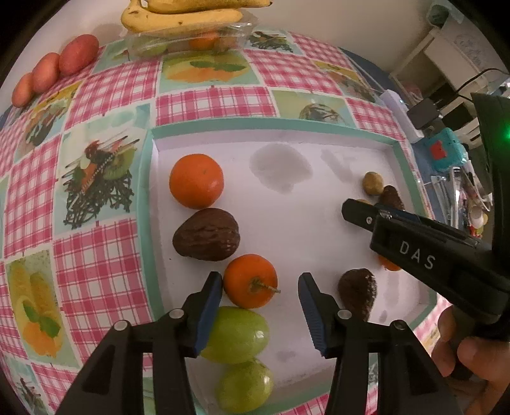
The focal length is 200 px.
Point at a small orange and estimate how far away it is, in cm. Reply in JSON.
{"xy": [250, 280], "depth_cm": 11.2}
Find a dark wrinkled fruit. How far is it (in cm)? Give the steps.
Position in the image: (209, 235)
Edge pixels: (202, 260), (212, 207)
Size in pixels = √((212 − 202)² + (260 − 207)²) = 54 px
True size ≈ 3.4 cm
Distance = focal length × true size ÷ size in pixels = 200 × 3.4 ÷ 54 = 12.6 cm
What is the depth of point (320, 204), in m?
0.171
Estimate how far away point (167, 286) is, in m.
0.125
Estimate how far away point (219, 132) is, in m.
0.148
